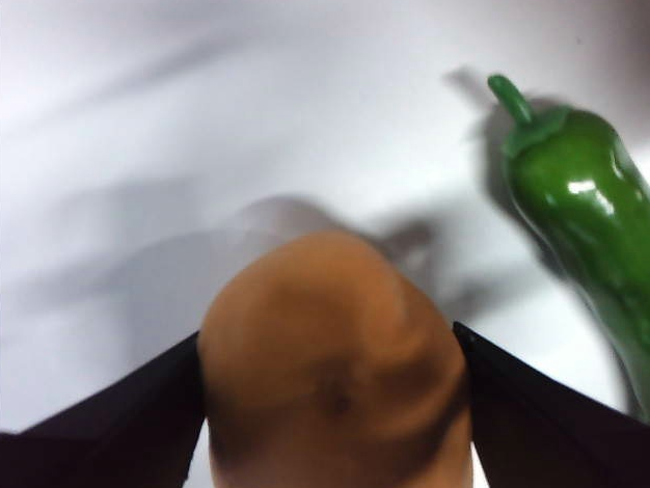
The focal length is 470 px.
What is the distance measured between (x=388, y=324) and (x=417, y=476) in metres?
0.028

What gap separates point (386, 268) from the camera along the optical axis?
11.3cm

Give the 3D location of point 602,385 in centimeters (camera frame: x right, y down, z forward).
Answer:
(9.7, 5.0, 16.4)

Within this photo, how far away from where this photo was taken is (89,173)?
148 millimetres

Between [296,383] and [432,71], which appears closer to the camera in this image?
[296,383]

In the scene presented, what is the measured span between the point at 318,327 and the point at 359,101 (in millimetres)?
83

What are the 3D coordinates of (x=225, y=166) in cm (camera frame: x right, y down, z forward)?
(-3.1, -2.4, 15.0)

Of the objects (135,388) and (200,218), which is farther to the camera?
(200,218)

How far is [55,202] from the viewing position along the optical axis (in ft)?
0.487

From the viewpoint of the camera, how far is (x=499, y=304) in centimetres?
15.8

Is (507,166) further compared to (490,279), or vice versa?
(490,279)

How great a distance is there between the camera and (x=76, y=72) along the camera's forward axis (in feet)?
0.471

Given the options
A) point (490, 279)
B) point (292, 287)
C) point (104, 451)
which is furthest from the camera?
point (490, 279)

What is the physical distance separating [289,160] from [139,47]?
5.5 cm

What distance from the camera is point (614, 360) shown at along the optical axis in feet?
0.532

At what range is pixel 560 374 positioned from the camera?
0.163 metres

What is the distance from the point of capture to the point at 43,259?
15.1 centimetres

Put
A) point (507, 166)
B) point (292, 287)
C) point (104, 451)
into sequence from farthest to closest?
1. point (507, 166)
2. point (292, 287)
3. point (104, 451)

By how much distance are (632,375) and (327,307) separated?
11.0 centimetres

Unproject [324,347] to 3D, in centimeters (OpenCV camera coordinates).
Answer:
(0.0, 2.0, 9.2)

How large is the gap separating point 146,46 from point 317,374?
0.113 metres

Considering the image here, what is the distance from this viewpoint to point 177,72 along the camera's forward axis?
0.145 metres

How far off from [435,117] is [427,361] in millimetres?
85
